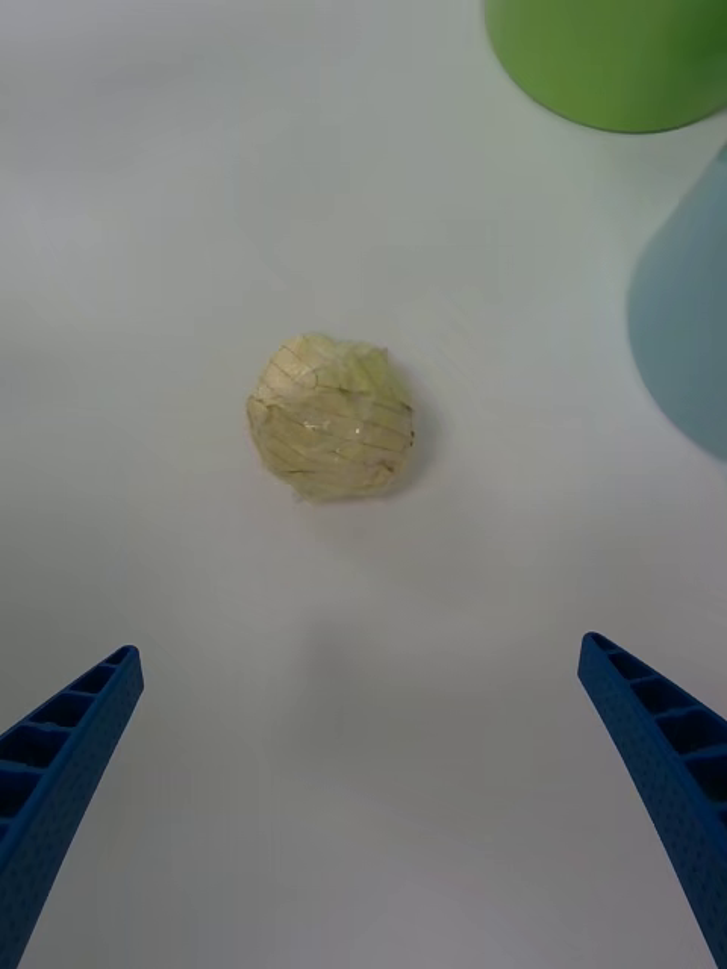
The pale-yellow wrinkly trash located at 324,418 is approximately 6.3cm in width.
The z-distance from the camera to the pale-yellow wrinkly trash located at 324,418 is 21.4cm.
